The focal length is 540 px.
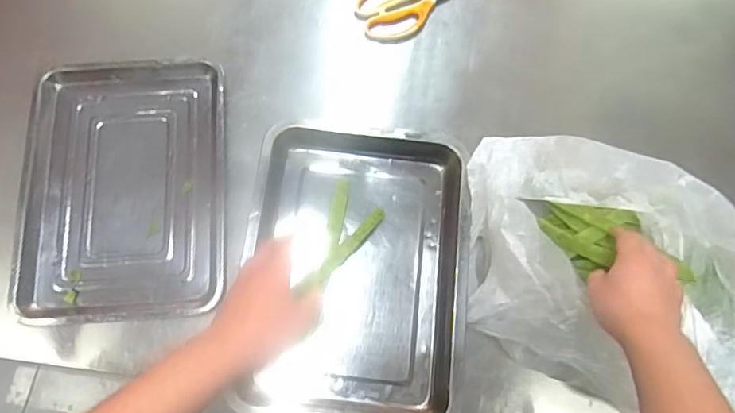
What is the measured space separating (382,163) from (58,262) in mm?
431

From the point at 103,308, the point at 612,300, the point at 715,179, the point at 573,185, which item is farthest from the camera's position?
the point at 715,179

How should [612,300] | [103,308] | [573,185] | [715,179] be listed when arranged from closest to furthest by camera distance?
[612,300] < [573,185] < [103,308] < [715,179]

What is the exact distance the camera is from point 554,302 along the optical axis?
57.0 cm

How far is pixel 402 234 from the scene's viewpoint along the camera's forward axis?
27.81 inches

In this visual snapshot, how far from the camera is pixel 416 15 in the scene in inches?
30.50

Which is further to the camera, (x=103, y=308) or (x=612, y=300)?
(x=103, y=308)

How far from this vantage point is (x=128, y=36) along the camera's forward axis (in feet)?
2.494

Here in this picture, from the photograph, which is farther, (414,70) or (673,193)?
(414,70)

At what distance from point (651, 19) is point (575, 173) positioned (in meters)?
0.340

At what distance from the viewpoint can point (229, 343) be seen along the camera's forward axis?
459 mm

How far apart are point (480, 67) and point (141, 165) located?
0.489 metres

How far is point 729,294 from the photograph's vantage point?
0.617 m

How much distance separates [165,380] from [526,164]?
43.2 cm

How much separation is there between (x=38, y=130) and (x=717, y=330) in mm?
851

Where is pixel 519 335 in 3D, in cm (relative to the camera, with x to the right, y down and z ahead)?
(16.5, 13.9, 60.9)

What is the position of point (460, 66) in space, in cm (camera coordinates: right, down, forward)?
(13.3, -20.1, 76.8)

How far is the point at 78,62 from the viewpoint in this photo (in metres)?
0.746

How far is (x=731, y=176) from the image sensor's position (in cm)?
74.4

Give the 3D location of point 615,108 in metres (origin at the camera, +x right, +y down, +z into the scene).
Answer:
(0.349, -0.140, 0.773)

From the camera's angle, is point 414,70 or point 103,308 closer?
point 103,308

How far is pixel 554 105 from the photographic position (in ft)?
2.565

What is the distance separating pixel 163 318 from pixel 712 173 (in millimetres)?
734
